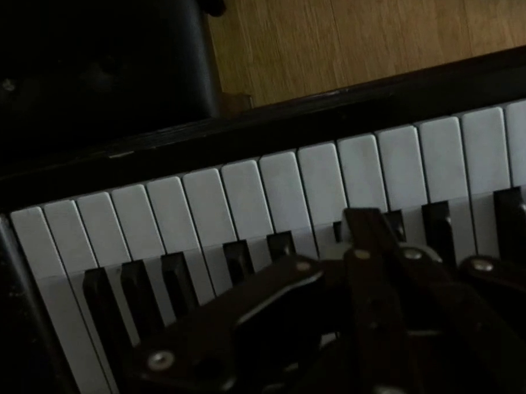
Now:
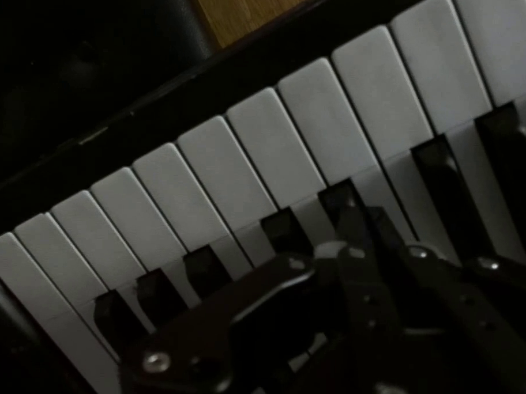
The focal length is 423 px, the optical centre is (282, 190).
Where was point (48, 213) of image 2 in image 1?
[73, 201]
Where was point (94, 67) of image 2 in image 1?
[111, 78]
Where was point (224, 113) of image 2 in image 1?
[219, 166]
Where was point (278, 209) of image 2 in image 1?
[238, 240]
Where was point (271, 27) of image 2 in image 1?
[265, 120]
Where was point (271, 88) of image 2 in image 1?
[255, 161]
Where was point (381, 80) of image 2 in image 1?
[325, 176]
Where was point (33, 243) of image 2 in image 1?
[53, 219]
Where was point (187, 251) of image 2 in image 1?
[166, 253]
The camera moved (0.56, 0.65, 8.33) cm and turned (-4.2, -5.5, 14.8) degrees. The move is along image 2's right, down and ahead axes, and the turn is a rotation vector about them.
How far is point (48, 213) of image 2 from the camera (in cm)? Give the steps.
In image 1: (73, 201)
Lens distortion: small
With the camera's turn undone = (73, 201) rotated by (4.2, 5.5, -14.8) degrees = (127, 216)
Parallax in x = 127 - 48 = 79 px
Pixels from centre = 127 - 282 = -155 px
Depth = (focal length · move right - pixels from centre · move ahead) / parallax = (423 · 0.56 - (-155) · 8.33) / 79 = (236.88 - (-1291.15)) / 79 = 1528.03 / 79 = 19.3 cm
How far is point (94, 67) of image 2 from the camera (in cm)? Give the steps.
In image 1: (111, 78)
Lens distortion: small
With the camera's turn undone = (111, 78) rotated by (4.2, 5.5, -14.8) degrees = (128, 91)
Parallax in x = 128 - 94 = 34 px
Pixels from centre = 128 - 282 = -154 px
Depth = (focal length · move right - pixels from centre · move ahead) / parallax = (423 · 0.56 - (-154) · 8.33) / 34 = (236.88 - (-1282.82)) / 34 = 1519.7 / 34 = 44.7 cm
